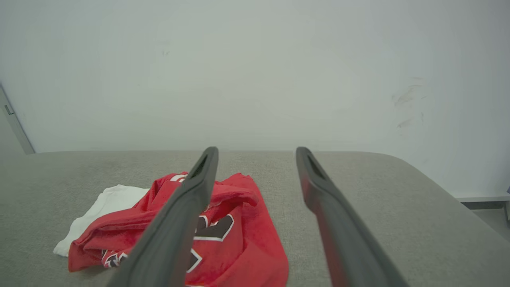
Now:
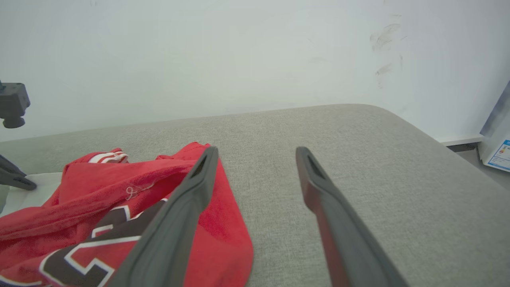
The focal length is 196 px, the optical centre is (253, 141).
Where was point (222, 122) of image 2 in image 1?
[258, 158]
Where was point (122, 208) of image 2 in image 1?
[203, 217]
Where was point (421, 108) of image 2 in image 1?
[443, 162]
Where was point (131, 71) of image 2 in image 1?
[184, 105]
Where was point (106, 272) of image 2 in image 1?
[197, 259]
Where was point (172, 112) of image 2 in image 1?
[211, 142]
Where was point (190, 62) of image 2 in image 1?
[233, 103]
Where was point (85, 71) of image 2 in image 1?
[147, 102]
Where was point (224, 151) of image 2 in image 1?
[261, 183]
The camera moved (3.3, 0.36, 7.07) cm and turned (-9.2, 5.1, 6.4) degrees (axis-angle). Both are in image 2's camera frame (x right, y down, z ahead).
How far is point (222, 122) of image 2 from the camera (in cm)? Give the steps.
Match in image 1: (258, 158)
Lens distortion: small
With the camera's turn undone = (258, 158) rotated by (9.2, -5.1, -6.4) degrees = (241, 127)
Disparity in x = 241 - 222 = 19 px
Pixels from centre = 241 - 253 = -12 px
Depth = (focal length * move right - pixels from centre * move ahead) / disparity = (196 * 3.3 - (-12) * 7.07) / 19 = (646.8 - (-84.84)) / 19 = 731.64 / 19 = 38.5 cm
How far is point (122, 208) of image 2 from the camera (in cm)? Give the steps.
Match in image 1: (203, 217)
Lens distortion: small
With the camera's turn undone = (203, 217) rotated by (9.2, -5.1, -6.4) degrees = (194, 190)
Disparity in x = 194 - 122 = 72 px
Pixels from centre = 194 - 253 = -59 px
Depth = (focal length * move right - pixels from centre * move ahead) / disparity = (196 * 3.3 - (-59) * 7.07) / 72 = (646.8 - (-417.13)) / 72 = 1063.93 / 72 = 14.8 cm
